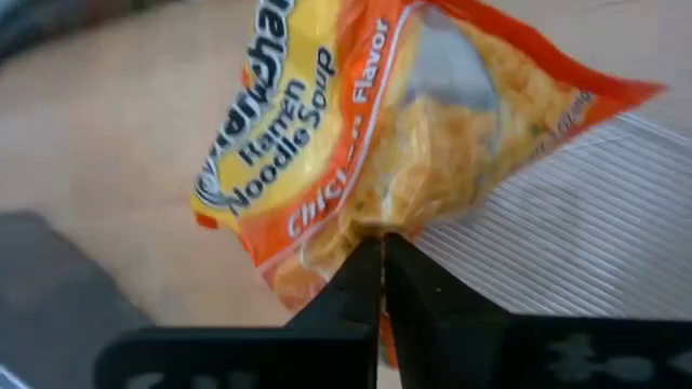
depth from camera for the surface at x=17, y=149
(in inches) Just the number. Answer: 8.3
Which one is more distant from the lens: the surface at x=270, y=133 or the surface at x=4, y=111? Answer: surface at x=4, y=111
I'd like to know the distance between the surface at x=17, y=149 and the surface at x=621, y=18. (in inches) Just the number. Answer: 12.4
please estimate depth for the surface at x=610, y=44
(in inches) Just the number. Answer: 5.1
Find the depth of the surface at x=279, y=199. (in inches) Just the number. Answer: 4.6
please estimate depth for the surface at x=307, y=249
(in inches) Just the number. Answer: 4.4
